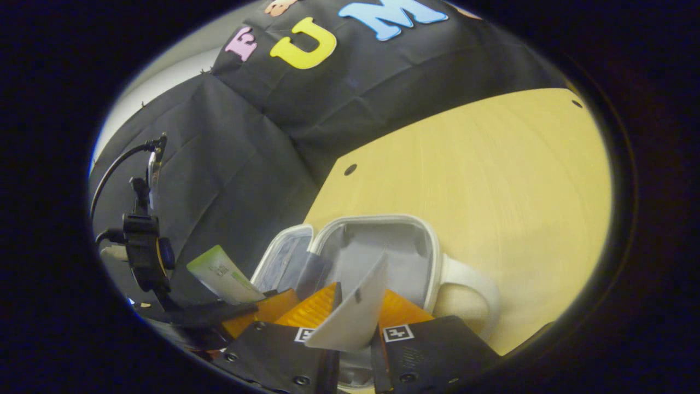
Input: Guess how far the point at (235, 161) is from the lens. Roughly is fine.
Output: 86 centimeters.
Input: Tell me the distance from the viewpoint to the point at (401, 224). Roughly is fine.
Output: 22 centimeters.
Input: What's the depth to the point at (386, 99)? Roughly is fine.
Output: 59 centimeters.
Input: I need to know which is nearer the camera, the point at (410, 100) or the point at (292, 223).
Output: The point at (410, 100).
